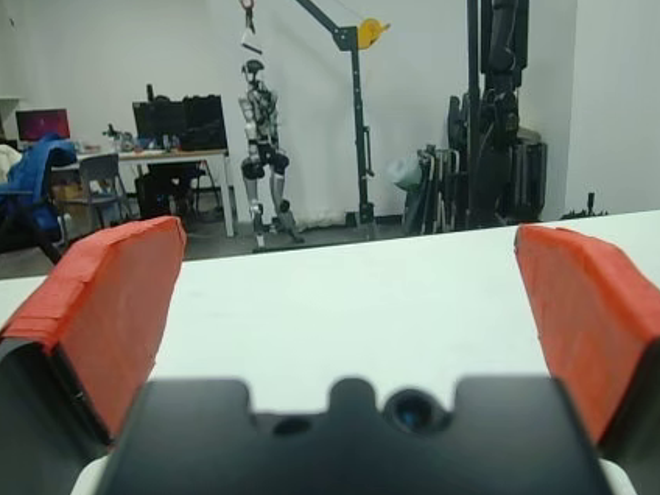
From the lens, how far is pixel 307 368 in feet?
1.079

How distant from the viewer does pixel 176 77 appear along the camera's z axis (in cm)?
350.7

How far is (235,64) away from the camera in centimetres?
252.2

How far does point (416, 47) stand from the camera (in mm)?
2398

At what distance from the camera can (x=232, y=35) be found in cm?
249.1

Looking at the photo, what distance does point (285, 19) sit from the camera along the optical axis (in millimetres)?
2435

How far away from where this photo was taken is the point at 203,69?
11.411 feet
